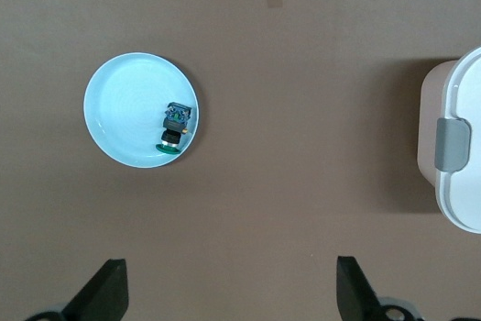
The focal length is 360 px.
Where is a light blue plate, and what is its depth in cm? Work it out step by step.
Location: (130, 91)
Edge pixels: (83, 110), (198, 110)
Span in pixels = 198 - 83 = 115 px
True span ≈ 18.4 cm
Depth = focal length * true span / span in pixels = 360 * 18.4 / 115 = 57.6 cm
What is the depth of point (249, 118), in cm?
57.9
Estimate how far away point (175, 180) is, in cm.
60.2
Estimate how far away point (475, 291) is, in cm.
62.1
